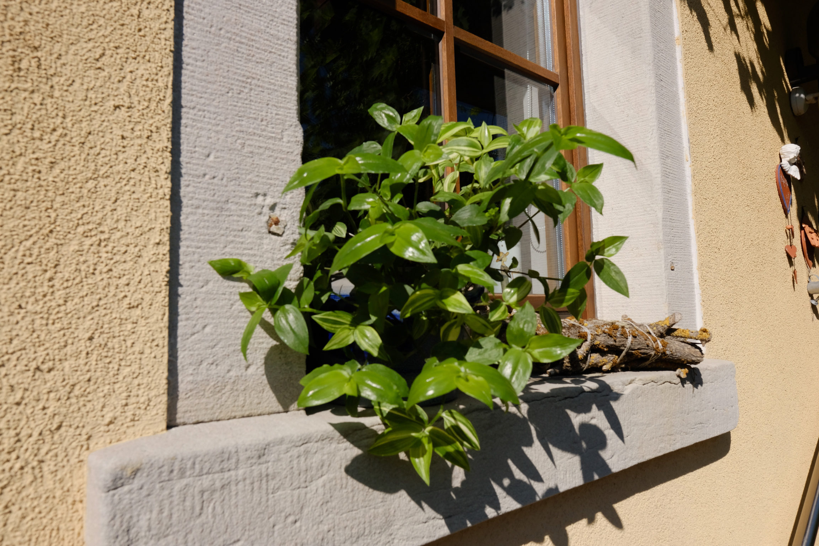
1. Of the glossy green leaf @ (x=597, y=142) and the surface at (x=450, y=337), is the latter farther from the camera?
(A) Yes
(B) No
(A) Yes
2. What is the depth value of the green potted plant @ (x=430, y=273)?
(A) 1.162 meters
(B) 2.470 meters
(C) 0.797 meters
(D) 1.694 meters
(C) 0.797 meters
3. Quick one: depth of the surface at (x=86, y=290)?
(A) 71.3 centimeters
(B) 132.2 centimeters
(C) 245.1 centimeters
(A) 71.3 centimeters
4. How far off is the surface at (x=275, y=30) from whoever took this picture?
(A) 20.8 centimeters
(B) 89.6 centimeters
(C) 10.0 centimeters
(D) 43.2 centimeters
(B) 89.6 centimeters
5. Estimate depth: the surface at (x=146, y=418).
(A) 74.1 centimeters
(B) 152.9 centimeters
(A) 74.1 centimeters
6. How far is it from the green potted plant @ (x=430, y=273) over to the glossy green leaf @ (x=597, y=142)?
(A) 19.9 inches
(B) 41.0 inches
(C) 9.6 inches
(C) 9.6 inches
